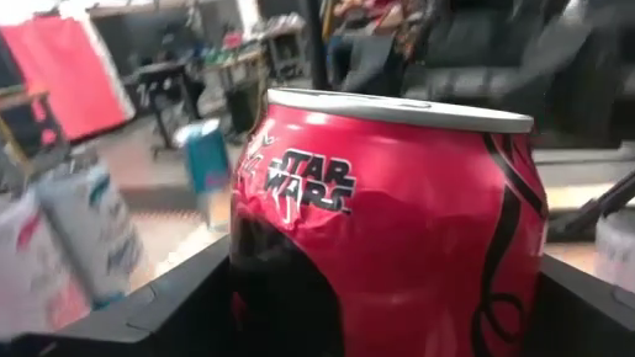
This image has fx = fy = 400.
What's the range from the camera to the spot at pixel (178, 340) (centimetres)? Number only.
6.7
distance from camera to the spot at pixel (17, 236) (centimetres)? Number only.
26.5
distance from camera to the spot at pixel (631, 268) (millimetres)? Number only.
344
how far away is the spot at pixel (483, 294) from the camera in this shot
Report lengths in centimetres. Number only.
6.6
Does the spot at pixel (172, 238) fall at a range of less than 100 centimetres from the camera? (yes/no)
no
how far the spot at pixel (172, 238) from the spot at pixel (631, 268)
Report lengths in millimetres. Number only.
2671
